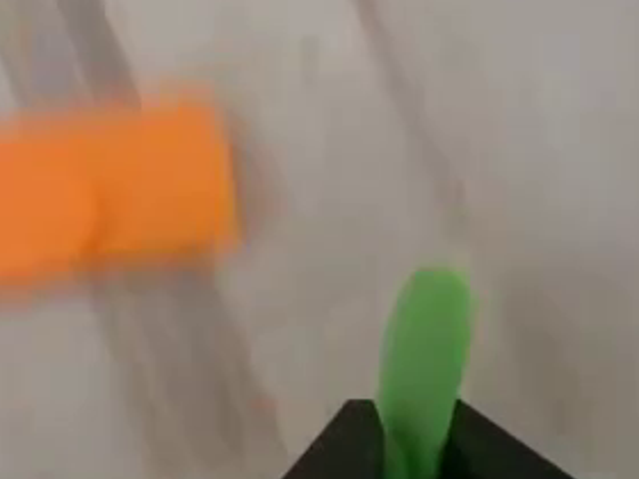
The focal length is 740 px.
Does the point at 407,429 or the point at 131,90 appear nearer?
the point at 407,429

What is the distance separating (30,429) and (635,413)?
11.7cm

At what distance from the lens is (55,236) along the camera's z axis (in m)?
0.14

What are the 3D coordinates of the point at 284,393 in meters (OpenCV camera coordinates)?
(-0.007, 0.029, 0.139)

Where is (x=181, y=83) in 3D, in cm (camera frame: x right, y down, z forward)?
(-2.6, -2.9, 14.1)

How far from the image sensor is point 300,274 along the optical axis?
13.8 centimetres

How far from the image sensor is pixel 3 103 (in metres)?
0.15

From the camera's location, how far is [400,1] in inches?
5.30

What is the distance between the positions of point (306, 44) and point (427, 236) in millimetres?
41

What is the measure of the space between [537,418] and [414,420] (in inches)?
1.72

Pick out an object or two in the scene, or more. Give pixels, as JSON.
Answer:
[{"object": "green utensil", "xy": [418, 382]}]

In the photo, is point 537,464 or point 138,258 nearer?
point 537,464

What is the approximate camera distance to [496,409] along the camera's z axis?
13.3 cm

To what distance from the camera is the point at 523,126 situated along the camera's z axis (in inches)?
5.18

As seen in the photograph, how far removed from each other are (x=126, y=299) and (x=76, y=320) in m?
0.01

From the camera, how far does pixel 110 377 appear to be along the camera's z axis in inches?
5.67

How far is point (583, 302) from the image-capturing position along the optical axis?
0.427ft
